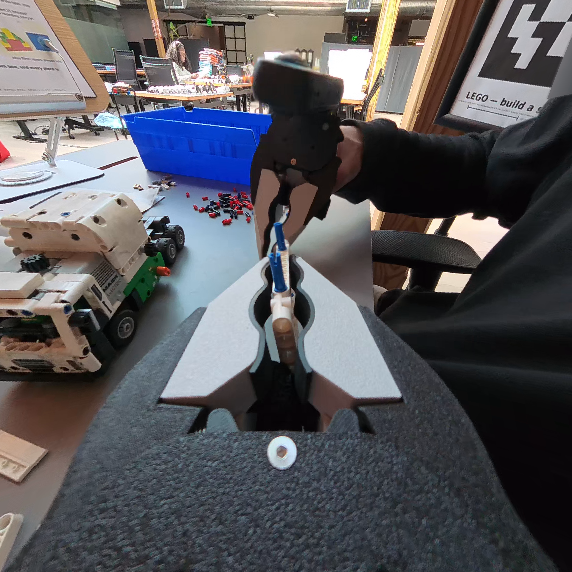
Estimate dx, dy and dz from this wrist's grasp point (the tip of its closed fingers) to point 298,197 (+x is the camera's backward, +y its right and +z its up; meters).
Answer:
(-0.100, 0.013, 0.078)

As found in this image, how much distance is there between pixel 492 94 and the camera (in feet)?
1.55

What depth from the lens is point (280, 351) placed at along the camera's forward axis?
100 mm

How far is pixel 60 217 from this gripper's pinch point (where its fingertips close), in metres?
0.16

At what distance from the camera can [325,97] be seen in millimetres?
189

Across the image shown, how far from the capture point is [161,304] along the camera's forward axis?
0.795 feet

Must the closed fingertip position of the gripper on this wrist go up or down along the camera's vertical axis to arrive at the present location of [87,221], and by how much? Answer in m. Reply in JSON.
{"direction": "up", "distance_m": 0.030}

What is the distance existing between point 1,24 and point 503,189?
74.6 centimetres

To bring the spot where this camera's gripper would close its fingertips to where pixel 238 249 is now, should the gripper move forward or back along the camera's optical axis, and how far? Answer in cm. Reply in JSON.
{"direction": "forward", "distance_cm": 17.0}

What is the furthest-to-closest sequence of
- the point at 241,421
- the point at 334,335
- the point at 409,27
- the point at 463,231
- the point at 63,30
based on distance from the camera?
1. the point at 409,27
2. the point at 463,231
3. the point at 63,30
4. the point at 241,421
5. the point at 334,335

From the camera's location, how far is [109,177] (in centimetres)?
50.2

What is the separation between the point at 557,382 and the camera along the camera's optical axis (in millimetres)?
146

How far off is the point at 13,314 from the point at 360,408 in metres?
0.19

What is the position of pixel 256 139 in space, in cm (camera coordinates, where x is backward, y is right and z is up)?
(-61.7, -7.5, 37.6)

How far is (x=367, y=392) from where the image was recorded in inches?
2.57

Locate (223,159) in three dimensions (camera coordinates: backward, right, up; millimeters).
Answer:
(-477, -124, 251)

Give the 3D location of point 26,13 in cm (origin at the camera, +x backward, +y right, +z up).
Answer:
(-38.3, -41.5, 43.6)

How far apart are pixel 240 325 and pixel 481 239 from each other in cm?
243.8

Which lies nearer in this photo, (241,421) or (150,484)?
(150,484)

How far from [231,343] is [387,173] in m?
0.30

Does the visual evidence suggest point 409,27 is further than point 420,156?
Yes

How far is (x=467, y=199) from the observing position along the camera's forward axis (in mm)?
325

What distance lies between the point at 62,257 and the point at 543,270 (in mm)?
361

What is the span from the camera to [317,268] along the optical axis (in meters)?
0.30

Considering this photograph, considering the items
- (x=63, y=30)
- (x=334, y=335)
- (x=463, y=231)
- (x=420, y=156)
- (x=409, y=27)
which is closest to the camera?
(x=334, y=335)

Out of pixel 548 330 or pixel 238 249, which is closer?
pixel 548 330

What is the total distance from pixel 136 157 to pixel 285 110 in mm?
630
